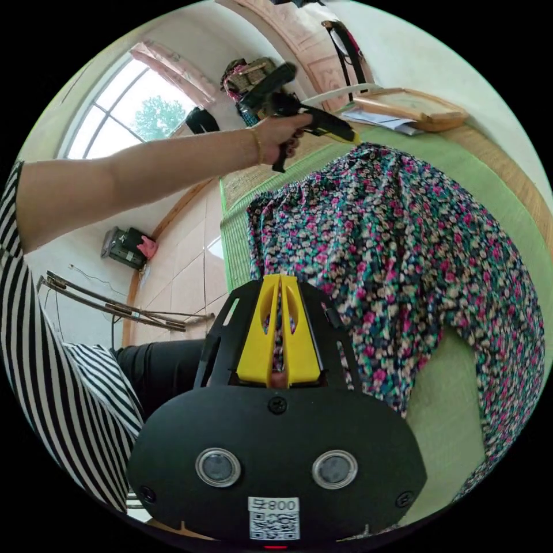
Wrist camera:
The distance between the lens and the surface at 261,410 is 43 millimeters.
The surface at 250,398 appears at a camera distance of 45 millimeters.
The surface at 261,410 lies at a distance from the surface at 250,398 of about 6 millimeters.
